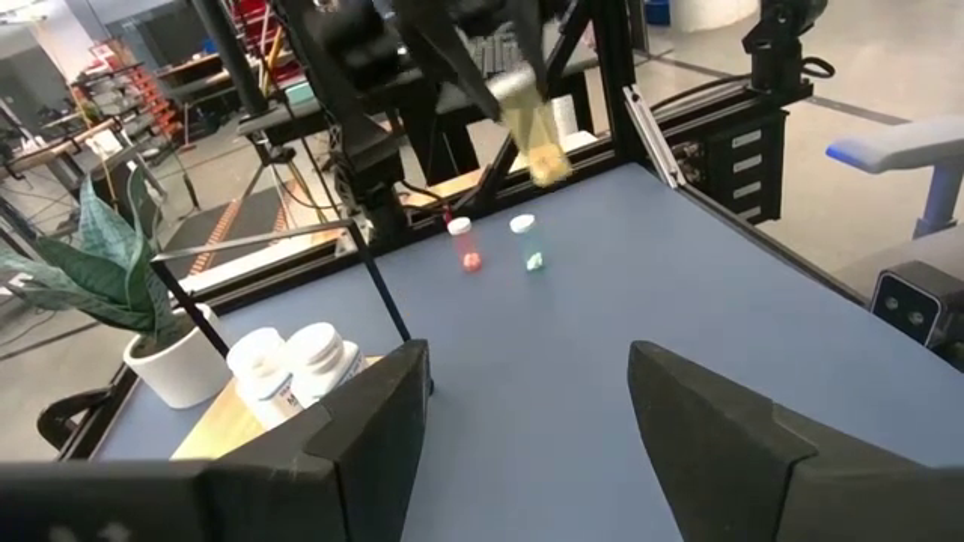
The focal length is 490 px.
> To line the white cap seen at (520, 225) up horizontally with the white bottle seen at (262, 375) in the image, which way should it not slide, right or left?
Right
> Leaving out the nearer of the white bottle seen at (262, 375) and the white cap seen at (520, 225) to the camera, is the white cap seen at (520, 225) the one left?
Yes
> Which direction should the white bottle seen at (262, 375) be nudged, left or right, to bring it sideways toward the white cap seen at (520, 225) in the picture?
Right
